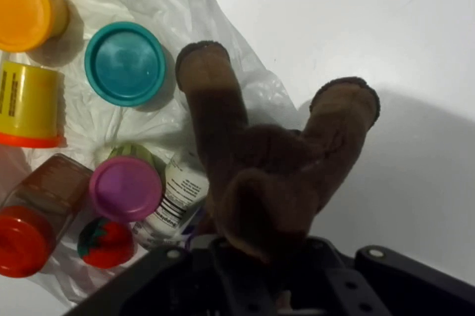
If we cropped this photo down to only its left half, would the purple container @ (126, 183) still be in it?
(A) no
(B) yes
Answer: B
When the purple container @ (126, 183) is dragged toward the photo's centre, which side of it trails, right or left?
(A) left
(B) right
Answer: A
